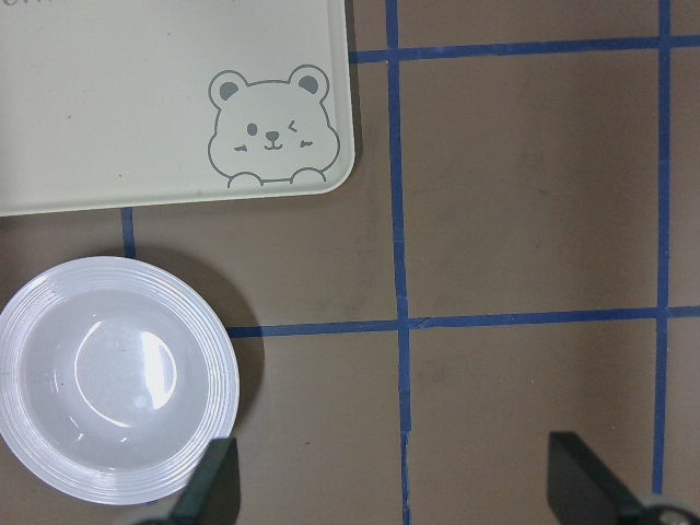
Which horizontal way, in image terms, does the round plate at (120, 369) need to be moved to align with the gripper?
right
Do the gripper's fingertips sit more than 30 inches away from the tray at (154, 101), measured in a straight line? Return a boolean.
False
Which vertical direction in the frame gets the round plate at (120, 369) over to the tray at (154, 101)?
up
